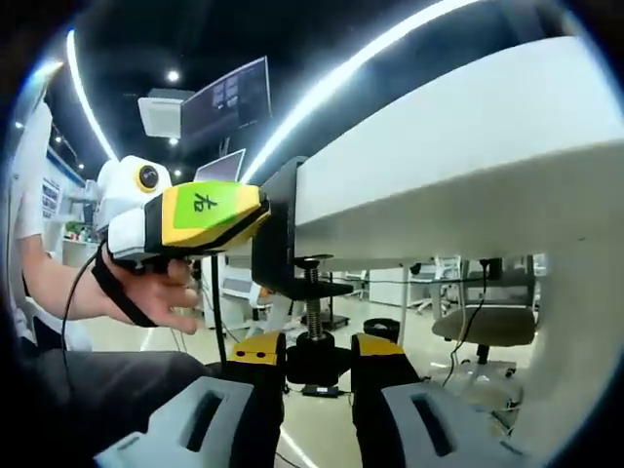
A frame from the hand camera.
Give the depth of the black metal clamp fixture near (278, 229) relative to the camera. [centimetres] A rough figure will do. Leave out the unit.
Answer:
8
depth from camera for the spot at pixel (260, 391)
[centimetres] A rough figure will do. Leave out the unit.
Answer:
6
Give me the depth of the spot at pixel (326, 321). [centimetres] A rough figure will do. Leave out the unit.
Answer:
185
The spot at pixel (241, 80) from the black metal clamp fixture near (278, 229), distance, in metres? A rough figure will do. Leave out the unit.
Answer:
1.00
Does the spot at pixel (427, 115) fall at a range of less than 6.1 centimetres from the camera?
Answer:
yes
